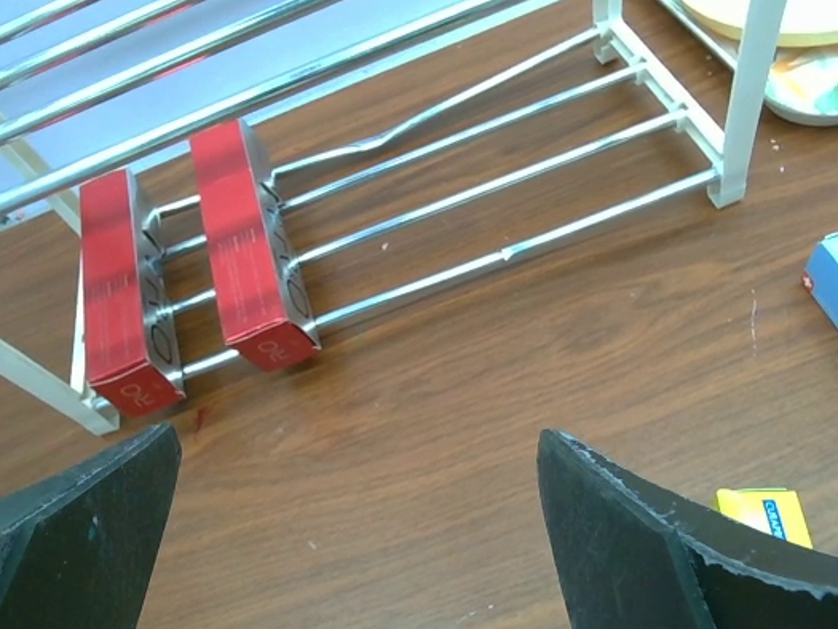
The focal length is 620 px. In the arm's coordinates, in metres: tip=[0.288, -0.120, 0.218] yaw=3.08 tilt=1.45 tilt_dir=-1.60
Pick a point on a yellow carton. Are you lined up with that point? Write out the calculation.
Yellow carton: at (771, 511)
Spot straight below the gripper: (486, 614)
Offset right in the image ≈ 0.130 m
Offset up in the image ≈ 0.024 m
Image right, in the arm's axes = (cos(yaw), sin(yaw)) = (cos(3.08), sin(3.08)) = (-0.998, 0.062)
Image up, in the arm's axes = (-sin(yaw), cos(yaw)) = (-0.062, -0.998)
Move = offset right × image right + offset up × image up = 0.130 × (-0.998, 0.062) + 0.024 × (-0.062, -0.998) = (-0.131, -0.016) m
New position = tip + move = (0.288, -0.120) + (-0.131, -0.016) = (0.157, -0.136) m
Distance to move = √((-0.131)² + (-0.016)²) = 0.132 m
Lined up (within 0.02 m)? 0.132 ≥ 0.02, so no
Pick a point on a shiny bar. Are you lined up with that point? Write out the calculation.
Shiny bar: at (72, 48)
Spot straight below the gripper: (486, 614)
Offset right in the image ≈ -0.172 m
Offset up in the image ≈ 0.260 m
Image right, in the arm's axes = (cos(yaw), sin(yaw)) = (cos(3.08), sin(3.08)) = (-0.998, 0.062)
Image up, in the arm's axes = (-sin(yaw), cos(yaw)) = (-0.062, -0.998)
Move = offset right × image right + offset up × image up = -0.172 × (-0.998, 0.062) + 0.260 × (-0.062, -0.998) = (0.156, -0.270) m
New position = tip + move = (0.288, -0.120) + (0.156, -0.270) = (0.444, -0.390) m
Distance to move = √(0.156² + (-0.270)²) = 0.312 m
Lined up (within 0.02 m)? 0.312 ≥ 0.02, so no
